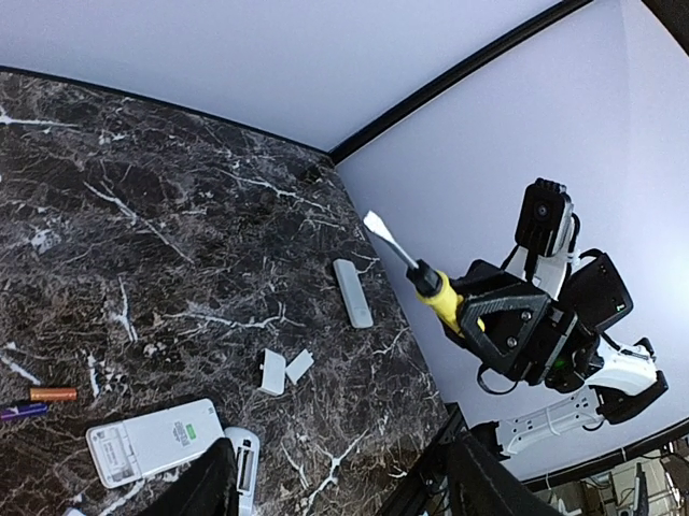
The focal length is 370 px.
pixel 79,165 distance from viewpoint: 35 cm
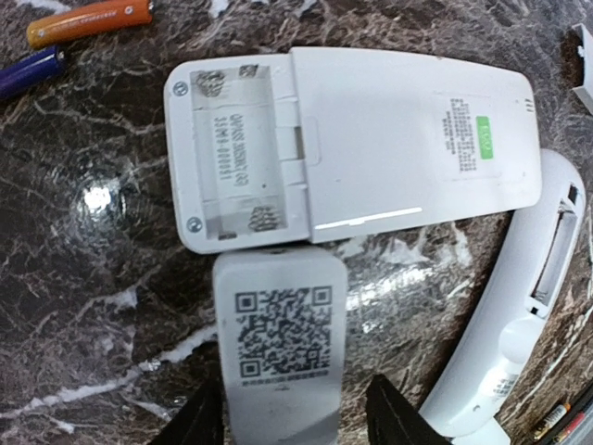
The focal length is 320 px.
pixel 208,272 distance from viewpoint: 10 cm
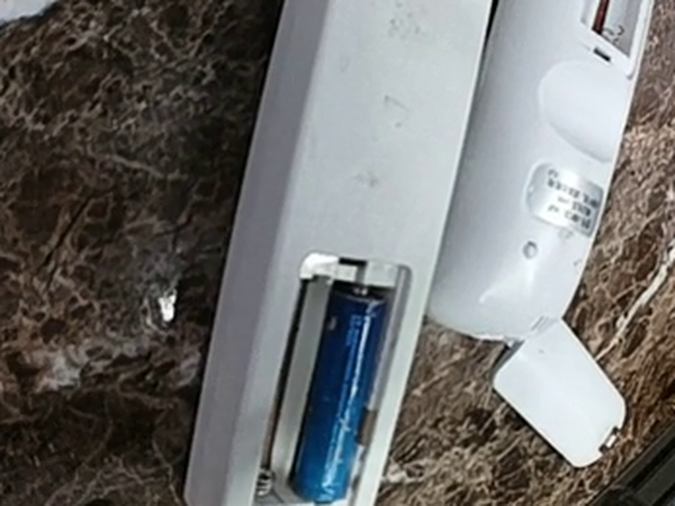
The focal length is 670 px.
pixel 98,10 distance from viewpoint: 10 cm
